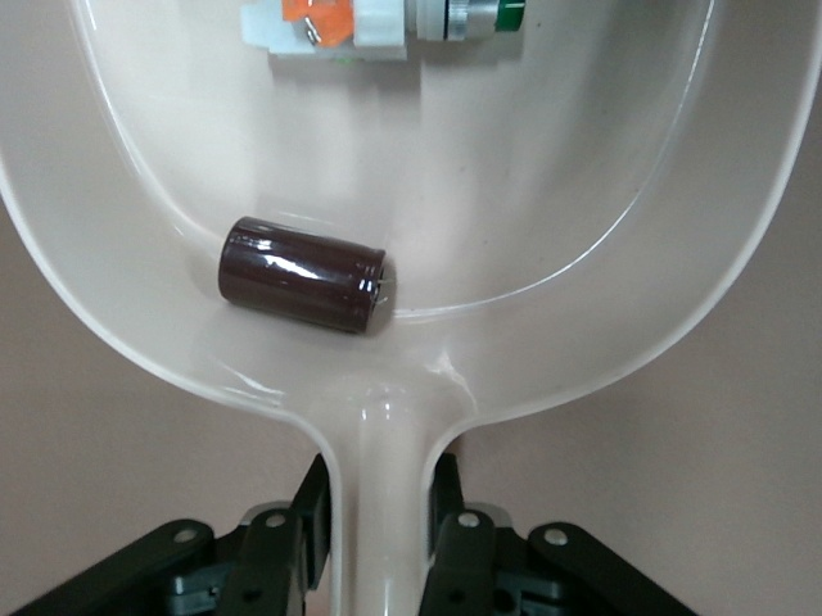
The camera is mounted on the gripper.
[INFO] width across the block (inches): 1.2
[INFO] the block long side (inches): 2.2
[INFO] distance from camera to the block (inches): 6.7
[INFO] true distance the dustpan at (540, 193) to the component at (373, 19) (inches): 3.1
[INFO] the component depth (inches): 6.1
